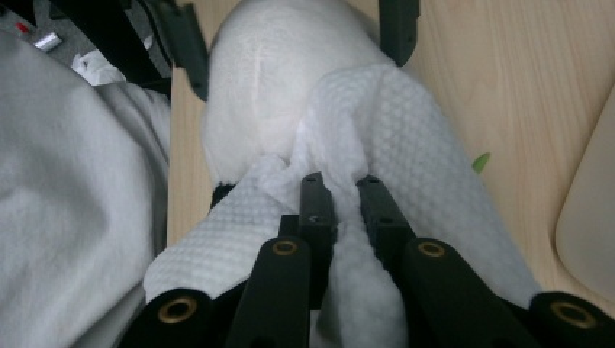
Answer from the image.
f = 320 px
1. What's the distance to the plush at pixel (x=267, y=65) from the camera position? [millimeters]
139 millimeters
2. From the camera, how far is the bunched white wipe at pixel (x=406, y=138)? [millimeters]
125 millimeters
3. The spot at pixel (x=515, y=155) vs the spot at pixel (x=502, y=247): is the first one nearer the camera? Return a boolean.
false
